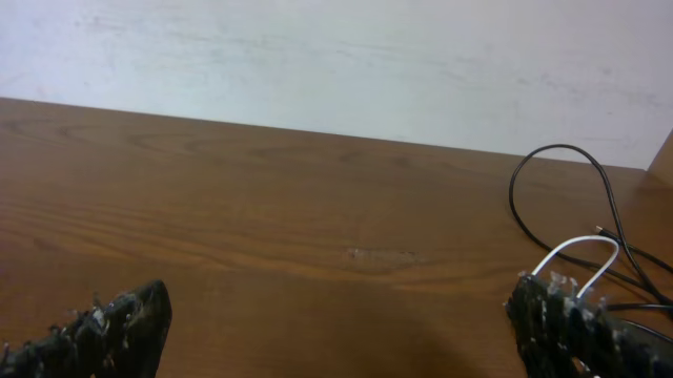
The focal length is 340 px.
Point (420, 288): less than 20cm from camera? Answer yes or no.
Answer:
No
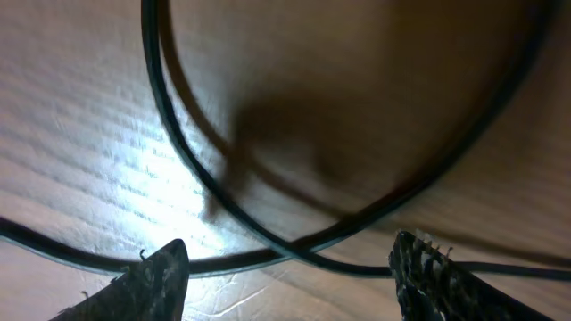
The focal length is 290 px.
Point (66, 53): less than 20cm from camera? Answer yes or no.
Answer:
Yes
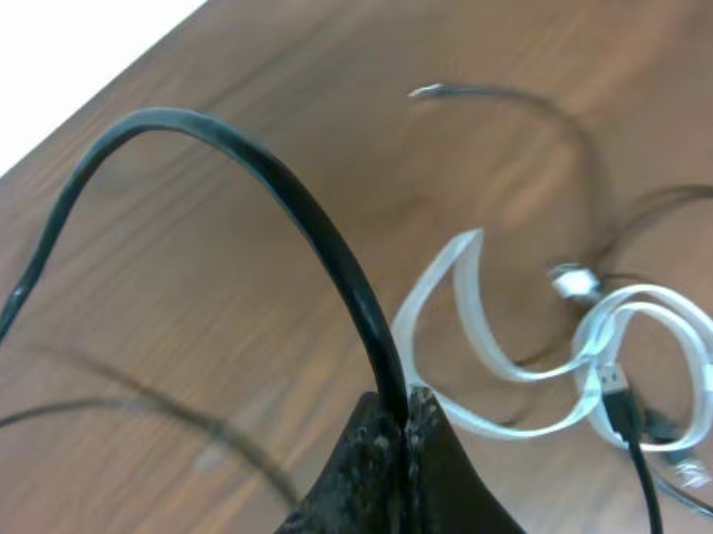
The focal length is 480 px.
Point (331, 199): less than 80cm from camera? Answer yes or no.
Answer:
Yes
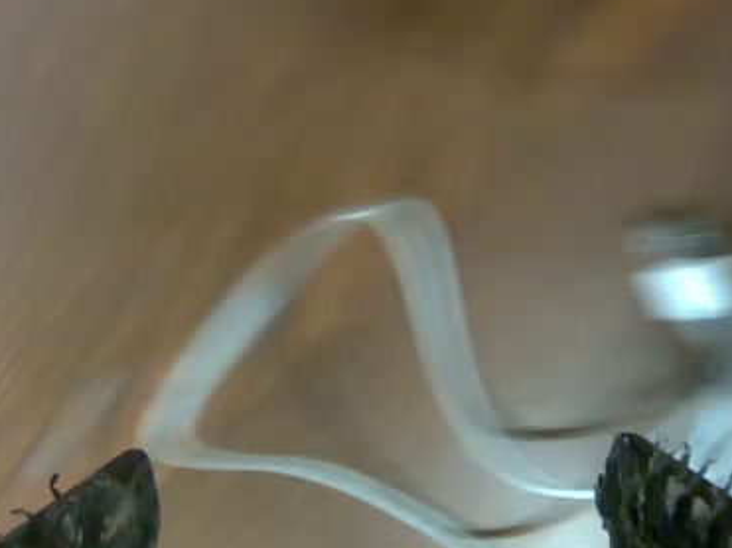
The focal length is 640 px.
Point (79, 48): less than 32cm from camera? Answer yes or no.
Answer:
Yes
